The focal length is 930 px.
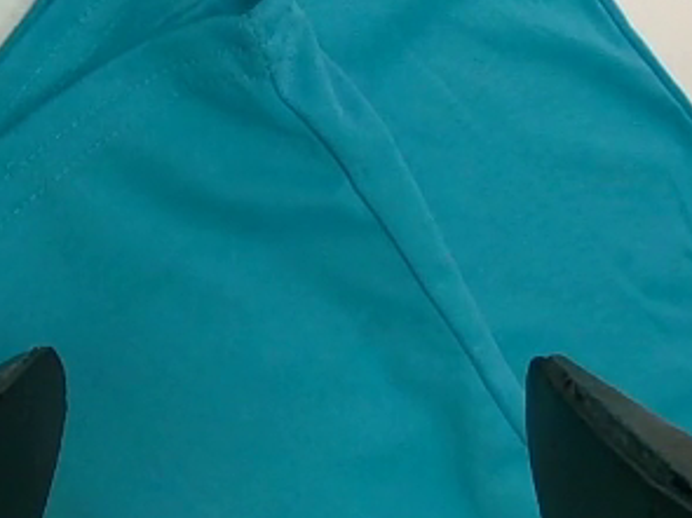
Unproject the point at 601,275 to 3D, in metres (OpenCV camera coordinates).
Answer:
(0.104, 0.007, 0.377)

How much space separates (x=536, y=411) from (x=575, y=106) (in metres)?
0.246

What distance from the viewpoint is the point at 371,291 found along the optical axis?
31.0 centimetres

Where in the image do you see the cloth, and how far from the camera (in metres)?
(299, 512), 0.295 metres

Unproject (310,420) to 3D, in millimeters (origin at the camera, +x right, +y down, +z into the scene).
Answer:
(-11, 52, 297)

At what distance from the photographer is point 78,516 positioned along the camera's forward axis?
25.4 centimetres

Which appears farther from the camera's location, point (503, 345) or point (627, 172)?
point (627, 172)

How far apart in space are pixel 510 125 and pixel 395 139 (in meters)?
0.055

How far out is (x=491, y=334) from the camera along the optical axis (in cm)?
33.9

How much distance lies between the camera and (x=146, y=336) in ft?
0.871

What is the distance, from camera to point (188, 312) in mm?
273

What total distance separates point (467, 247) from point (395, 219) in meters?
0.043

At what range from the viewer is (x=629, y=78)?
0.382 m

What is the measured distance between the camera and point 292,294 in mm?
293

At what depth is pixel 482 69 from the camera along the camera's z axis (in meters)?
0.341

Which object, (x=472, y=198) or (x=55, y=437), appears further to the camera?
(x=472, y=198)

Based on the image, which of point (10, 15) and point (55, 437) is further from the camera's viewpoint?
point (10, 15)

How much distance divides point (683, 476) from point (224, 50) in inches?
8.05
